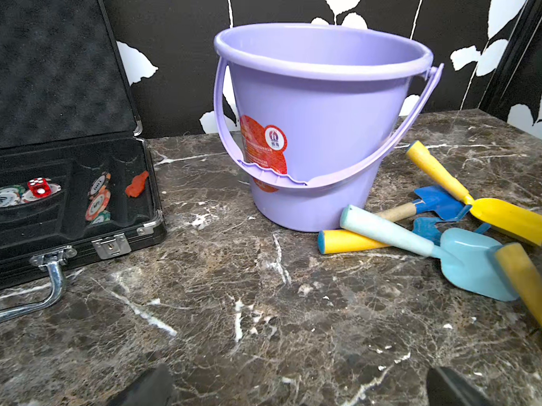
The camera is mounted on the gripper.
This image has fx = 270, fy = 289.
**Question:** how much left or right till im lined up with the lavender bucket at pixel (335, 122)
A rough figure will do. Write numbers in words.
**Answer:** three centimetres to the right

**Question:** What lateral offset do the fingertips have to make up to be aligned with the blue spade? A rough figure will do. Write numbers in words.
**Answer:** twenty centimetres to the right

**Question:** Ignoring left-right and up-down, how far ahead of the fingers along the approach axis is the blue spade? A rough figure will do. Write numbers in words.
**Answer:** twenty-eight centimetres

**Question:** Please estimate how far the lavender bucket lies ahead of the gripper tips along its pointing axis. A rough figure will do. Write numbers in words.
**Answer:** seventeen centimetres

